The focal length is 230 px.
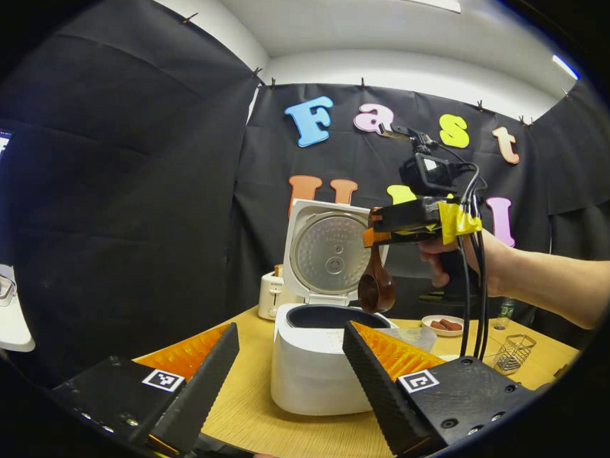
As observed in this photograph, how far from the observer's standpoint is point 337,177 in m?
0.998

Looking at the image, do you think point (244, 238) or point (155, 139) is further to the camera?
point (244, 238)

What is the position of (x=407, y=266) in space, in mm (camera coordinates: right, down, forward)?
(438, 183, 884)

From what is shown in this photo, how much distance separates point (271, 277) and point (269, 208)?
436 millimetres

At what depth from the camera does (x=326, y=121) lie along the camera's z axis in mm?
1029

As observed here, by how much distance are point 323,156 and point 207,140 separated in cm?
53.3

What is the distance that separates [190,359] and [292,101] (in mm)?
1318

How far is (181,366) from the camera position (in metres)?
0.078

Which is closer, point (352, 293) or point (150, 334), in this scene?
point (352, 293)

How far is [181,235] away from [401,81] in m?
1.768

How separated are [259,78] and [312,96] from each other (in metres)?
0.346

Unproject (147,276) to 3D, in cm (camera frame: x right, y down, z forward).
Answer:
(-56.1, 19.4, 64.8)

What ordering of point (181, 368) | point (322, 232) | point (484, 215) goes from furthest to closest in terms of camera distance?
point (484, 215) > point (322, 232) > point (181, 368)

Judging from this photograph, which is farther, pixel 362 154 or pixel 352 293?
pixel 362 154

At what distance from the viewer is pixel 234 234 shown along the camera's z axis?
1.009m

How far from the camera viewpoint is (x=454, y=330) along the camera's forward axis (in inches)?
22.31

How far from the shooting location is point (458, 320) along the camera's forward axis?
645 millimetres

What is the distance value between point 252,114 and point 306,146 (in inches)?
15.07

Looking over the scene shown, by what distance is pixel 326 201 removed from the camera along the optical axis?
99.2 centimetres

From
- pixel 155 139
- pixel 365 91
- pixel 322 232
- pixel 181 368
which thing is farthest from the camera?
pixel 365 91

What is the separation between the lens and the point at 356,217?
1.466ft

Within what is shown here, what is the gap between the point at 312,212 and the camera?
1.460 ft

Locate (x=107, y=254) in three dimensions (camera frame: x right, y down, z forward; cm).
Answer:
(-63.3, 9.5, 51.6)
